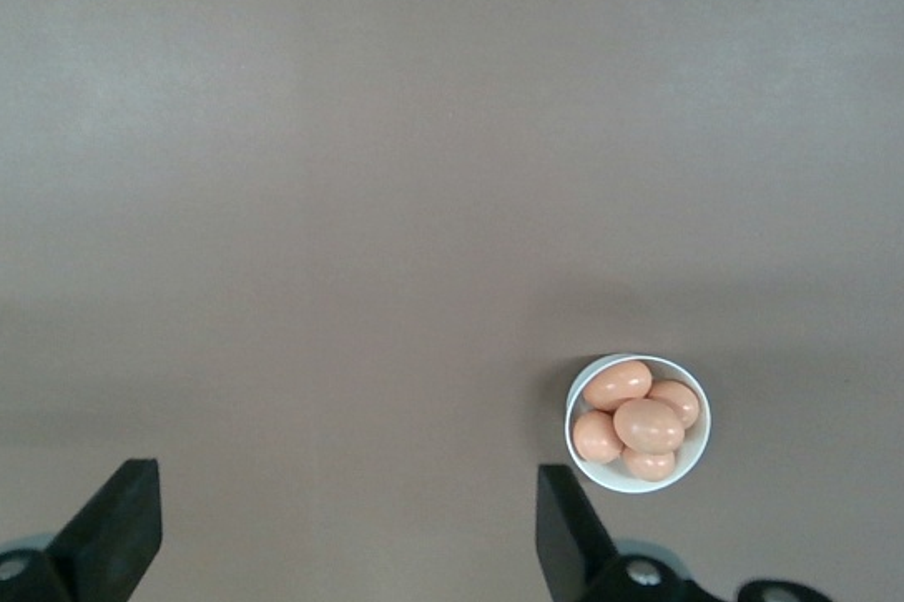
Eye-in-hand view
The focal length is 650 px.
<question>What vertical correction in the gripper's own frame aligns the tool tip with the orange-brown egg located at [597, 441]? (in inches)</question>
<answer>down: 5.7</answer>
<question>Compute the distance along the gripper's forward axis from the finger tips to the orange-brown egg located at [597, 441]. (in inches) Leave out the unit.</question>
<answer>13.7</answer>
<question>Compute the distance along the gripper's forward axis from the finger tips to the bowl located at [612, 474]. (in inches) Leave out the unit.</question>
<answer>14.1</answer>
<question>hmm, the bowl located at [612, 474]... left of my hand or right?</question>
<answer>right</answer>
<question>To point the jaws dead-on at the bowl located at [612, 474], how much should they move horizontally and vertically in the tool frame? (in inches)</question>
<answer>right: 7.7 / down: 7.0</answer>
